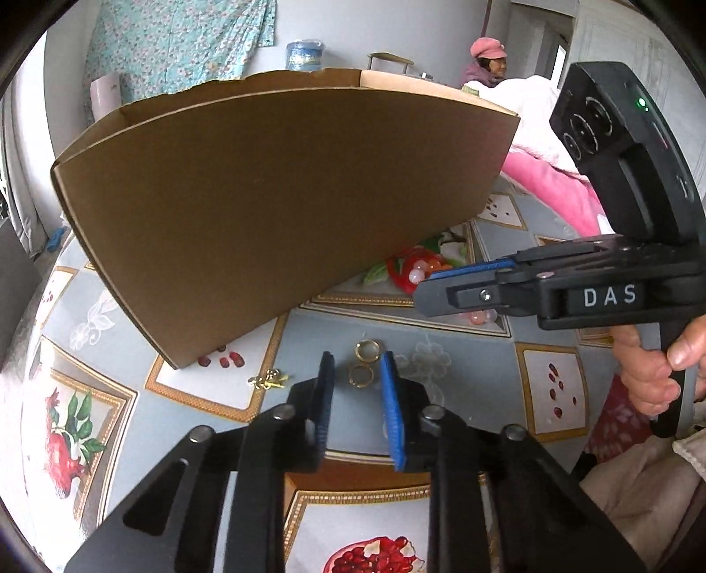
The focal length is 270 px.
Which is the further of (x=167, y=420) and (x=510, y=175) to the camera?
(x=510, y=175)

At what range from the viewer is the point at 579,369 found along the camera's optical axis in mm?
138

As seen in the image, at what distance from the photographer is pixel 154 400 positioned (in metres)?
0.103

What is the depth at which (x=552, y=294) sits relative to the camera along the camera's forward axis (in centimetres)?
8.6

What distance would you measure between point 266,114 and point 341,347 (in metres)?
0.110

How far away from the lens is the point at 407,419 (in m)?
0.076

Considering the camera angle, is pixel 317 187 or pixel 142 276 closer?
pixel 142 276

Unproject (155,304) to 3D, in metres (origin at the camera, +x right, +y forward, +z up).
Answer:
(-0.075, 0.083, -0.003)

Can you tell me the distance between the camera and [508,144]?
18.1 centimetres

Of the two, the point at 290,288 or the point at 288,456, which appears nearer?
the point at 288,456

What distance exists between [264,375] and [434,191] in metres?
0.146

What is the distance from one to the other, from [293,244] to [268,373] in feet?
0.202

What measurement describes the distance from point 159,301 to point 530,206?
361 mm

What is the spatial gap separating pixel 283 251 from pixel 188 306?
47 mm

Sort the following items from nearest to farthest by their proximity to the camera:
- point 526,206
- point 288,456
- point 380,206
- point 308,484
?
point 288,456 < point 308,484 < point 380,206 < point 526,206

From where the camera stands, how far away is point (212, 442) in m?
0.063

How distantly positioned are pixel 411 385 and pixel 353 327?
5.7 cm

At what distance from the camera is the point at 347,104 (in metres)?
0.078

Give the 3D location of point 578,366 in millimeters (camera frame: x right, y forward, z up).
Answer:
(160, 140, -49)

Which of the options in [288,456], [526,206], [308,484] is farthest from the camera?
[526,206]

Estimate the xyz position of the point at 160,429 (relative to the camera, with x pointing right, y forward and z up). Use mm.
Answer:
(-92, 94, -63)

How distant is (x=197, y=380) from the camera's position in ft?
0.376

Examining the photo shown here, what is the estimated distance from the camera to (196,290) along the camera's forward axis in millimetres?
94
